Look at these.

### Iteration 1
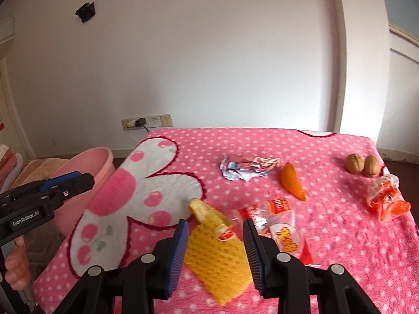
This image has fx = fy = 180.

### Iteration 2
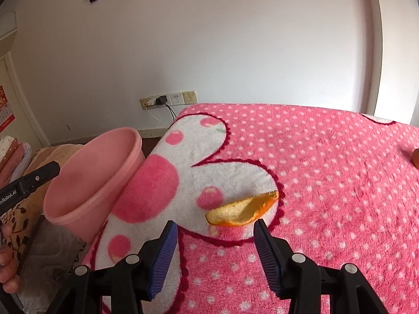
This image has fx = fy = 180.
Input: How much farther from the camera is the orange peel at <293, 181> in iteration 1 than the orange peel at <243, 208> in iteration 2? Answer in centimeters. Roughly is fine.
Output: 6 centimetres.
